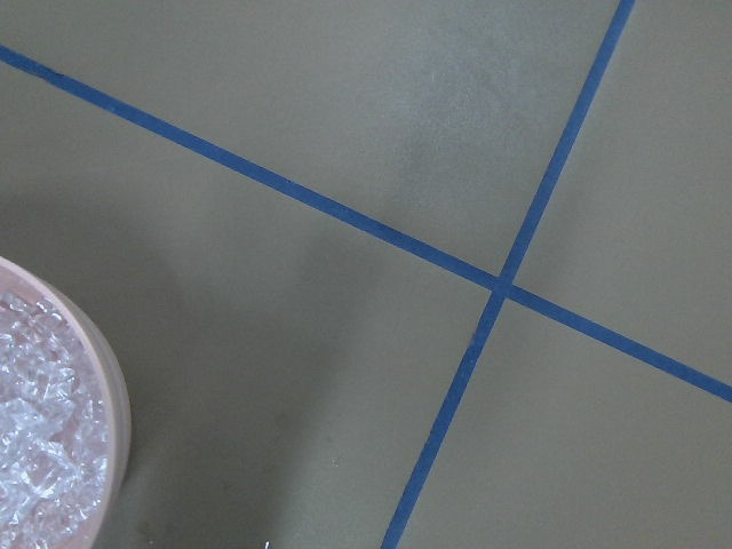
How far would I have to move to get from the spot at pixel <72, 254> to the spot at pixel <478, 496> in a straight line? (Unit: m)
0.309 metres
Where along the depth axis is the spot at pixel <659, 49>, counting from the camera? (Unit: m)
0.383 metres
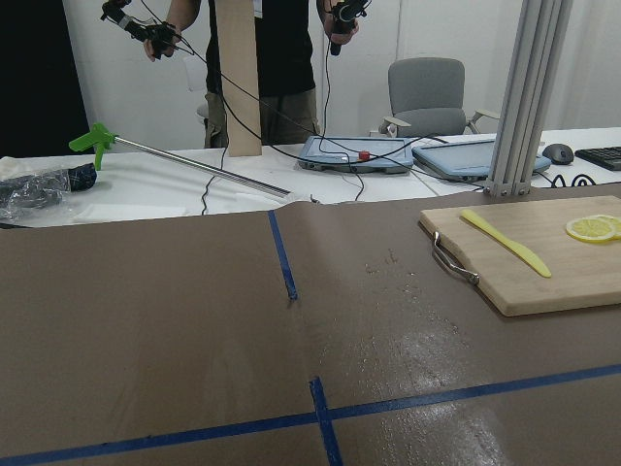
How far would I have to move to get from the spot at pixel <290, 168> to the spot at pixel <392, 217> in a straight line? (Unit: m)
0.561 metres
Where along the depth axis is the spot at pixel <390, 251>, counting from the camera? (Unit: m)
0.591 metres
